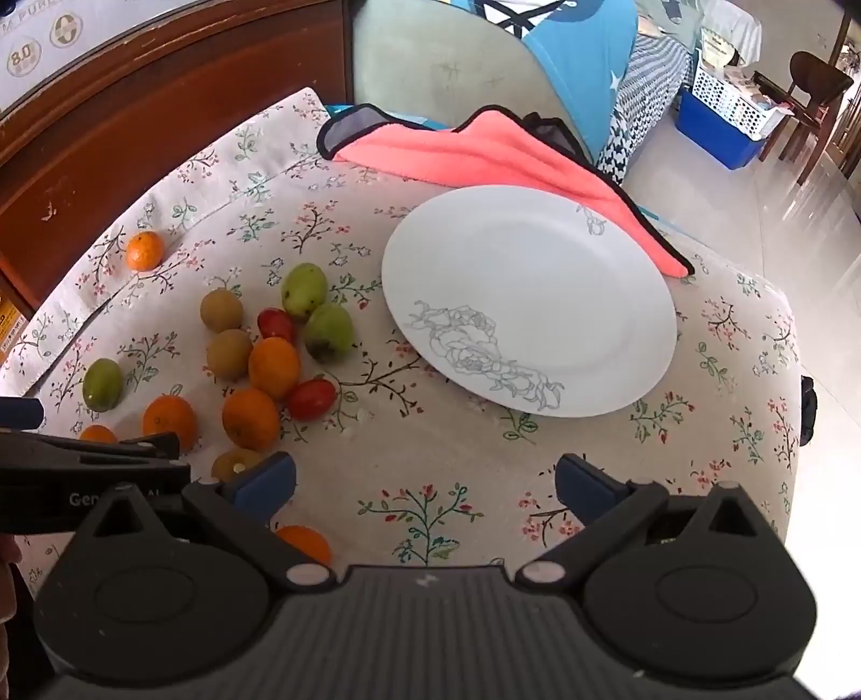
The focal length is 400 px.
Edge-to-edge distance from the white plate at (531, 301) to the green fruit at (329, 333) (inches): 1.0
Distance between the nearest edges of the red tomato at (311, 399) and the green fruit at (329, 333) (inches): 0.5
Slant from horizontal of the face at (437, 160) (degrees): 56
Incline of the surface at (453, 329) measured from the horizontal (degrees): 21
